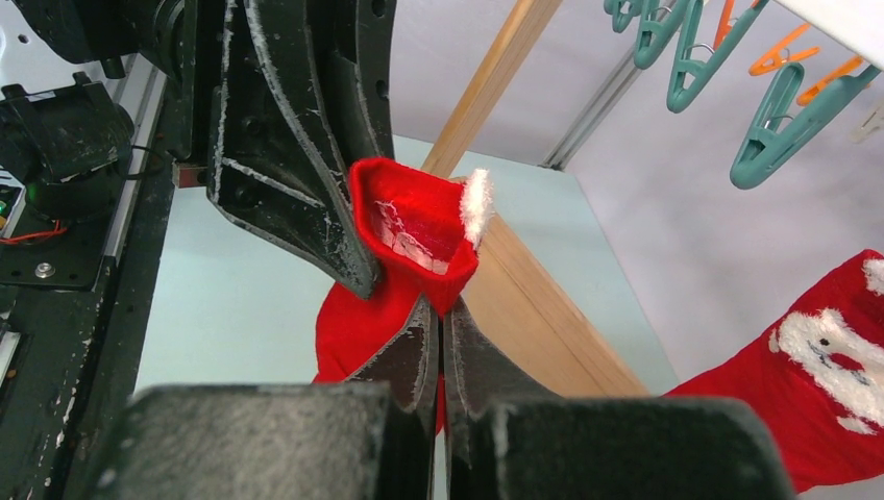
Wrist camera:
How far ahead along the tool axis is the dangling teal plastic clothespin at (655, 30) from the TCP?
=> It's 200 millimetres.
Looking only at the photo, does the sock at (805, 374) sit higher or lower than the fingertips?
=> The sock at (805, 374) is lower in the photo.
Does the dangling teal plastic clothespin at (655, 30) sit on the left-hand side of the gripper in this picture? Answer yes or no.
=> no
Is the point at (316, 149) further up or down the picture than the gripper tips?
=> In the picture, the point at (316, 149) appears further up.
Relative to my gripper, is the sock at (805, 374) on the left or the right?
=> Hmm, right.
